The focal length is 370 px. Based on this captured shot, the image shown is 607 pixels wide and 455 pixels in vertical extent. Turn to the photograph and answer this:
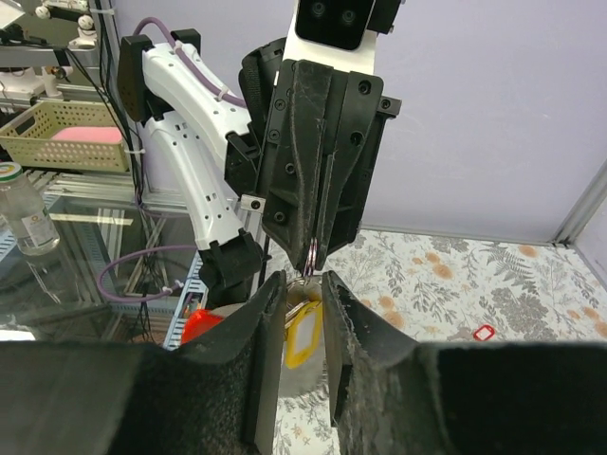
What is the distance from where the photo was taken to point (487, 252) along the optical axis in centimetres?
81.6

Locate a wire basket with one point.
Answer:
(57, 133)

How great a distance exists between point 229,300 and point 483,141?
0.60 meters

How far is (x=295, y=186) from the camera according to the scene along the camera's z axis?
0.718 ft

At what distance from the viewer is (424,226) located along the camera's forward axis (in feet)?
2.99

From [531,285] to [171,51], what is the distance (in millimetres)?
763

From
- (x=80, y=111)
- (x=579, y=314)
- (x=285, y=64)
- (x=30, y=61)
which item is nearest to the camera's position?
(x=285, y=64)

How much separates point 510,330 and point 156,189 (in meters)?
0.79

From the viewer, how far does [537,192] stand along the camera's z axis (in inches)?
33.07

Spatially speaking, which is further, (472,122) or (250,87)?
(472,122)

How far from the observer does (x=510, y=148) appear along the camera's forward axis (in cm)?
77.1

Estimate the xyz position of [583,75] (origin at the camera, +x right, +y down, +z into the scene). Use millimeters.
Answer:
(509, -288, 675)

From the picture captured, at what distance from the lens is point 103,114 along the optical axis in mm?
1042

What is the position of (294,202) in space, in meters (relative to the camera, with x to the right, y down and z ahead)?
(-0.007, -0.017, 0.219)

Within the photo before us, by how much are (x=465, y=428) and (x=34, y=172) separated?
109.4 cm

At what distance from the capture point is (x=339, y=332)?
0.09 m

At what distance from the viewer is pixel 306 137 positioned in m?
0.20

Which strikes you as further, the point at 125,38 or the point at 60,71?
the point at 60,71
